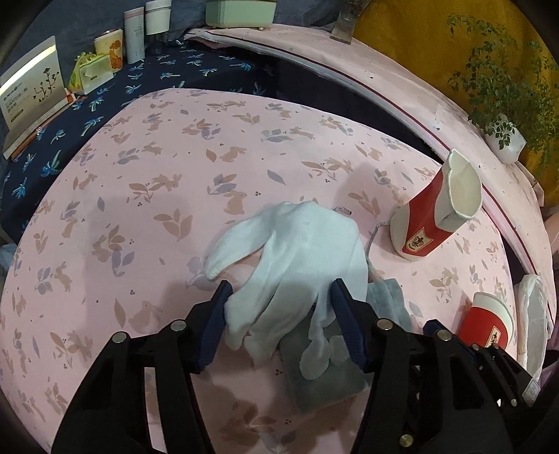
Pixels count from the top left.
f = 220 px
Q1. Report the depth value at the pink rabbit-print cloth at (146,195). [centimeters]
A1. 15.7 centimeters

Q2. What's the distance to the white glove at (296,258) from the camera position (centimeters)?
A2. 12.2 centimeters

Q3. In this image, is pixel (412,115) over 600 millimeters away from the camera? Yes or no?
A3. no

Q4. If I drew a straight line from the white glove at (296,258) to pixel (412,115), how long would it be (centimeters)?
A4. 33.0 centimeters

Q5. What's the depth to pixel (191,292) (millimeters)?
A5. 124 millimeters

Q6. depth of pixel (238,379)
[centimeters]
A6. 10.1 centimeters

